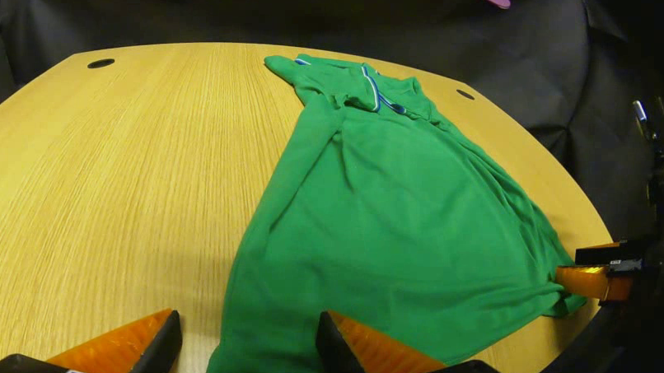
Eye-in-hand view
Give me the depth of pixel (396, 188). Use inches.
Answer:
8.8 inches.
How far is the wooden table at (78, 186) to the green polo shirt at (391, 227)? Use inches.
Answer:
10.0 inches.
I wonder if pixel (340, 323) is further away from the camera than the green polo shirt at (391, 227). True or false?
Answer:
False.
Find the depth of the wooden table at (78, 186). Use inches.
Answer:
5.5 inches.
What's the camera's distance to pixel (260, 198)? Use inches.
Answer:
7.2 inches.
